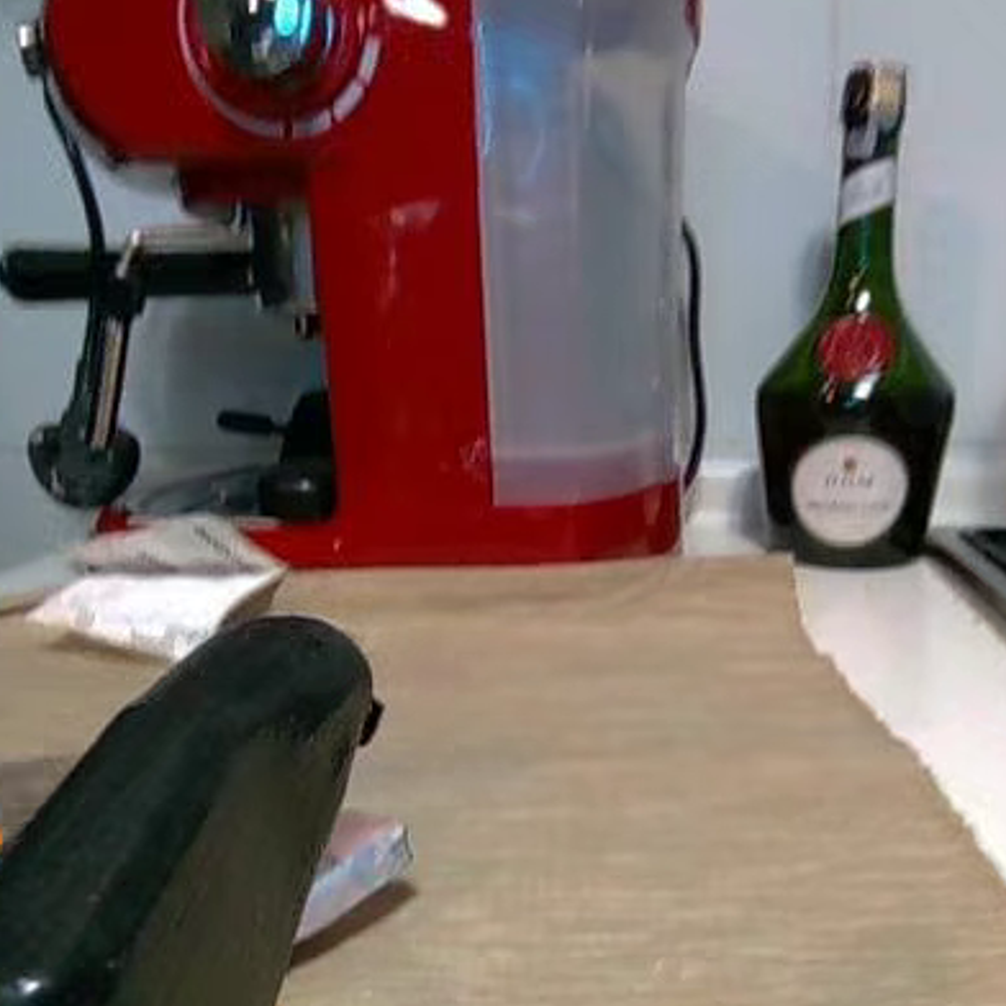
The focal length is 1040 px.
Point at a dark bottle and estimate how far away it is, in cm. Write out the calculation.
Location: (855, 406)
Edge pixels: (855, 68), (855, 565)
Apparent span = 565 - 68 = 497 px
Physical span ≈ 23.2 cm
Depth = focal length · physical span / apparent span = 1040 · 23.2 / 497 = 48.5 cm
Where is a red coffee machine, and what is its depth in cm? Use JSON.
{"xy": [427, 168], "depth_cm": 38.8}
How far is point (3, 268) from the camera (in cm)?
48.8
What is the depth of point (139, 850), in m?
0.060
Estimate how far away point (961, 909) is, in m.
0.207
